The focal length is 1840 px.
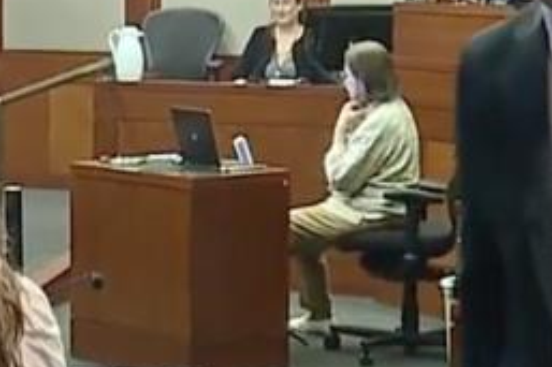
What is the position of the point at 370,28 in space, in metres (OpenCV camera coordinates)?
(0.44, -0.72, 8.60)

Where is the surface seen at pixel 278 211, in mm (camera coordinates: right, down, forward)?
(8, 99, 6606)

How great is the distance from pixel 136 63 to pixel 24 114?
2.51 meters

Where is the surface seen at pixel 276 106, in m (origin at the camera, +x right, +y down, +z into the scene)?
(0.00, -0.34, 8.14)

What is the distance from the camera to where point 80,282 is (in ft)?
21.4

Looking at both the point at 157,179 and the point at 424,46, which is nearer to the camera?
the point at 157,179

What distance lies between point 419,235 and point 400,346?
48 cm

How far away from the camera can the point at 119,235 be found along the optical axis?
6.67 m

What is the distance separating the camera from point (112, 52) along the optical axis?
9.69 m

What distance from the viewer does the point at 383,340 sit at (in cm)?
676

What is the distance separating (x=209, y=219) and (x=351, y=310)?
150 centimetres

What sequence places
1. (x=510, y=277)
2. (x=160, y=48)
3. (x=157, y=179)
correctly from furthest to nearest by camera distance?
1. (x=160, y=48)
2. (x=157, y=179)
3. (x=510, y=277)

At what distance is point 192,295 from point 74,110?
16.9ft

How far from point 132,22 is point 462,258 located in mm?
9710

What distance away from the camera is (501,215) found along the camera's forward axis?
73.3 inches

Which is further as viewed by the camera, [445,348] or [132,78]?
[132,78]

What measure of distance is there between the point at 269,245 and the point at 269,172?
0.26 m

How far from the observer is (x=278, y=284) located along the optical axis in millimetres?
6604

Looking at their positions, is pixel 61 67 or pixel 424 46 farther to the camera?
pixel 61 67

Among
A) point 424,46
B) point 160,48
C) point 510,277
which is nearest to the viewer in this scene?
point 510,277

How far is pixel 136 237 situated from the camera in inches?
260

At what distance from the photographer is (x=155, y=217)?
21.4 feet

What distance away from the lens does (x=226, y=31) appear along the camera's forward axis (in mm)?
11244
